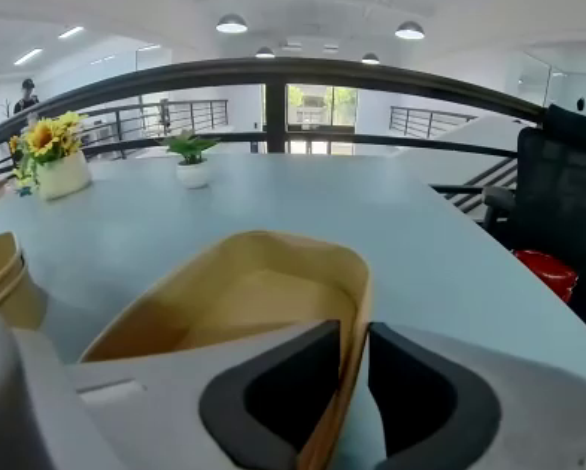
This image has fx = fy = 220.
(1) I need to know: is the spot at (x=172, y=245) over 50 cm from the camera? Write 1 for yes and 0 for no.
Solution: 0
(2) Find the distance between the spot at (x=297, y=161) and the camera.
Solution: Approximately 52.5 cm.
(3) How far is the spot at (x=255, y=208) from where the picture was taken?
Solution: Approximately 31.9 cm.
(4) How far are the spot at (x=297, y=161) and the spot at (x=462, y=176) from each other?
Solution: Approximately 259.4 cm.
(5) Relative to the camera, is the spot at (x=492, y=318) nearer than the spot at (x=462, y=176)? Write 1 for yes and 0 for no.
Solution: 1
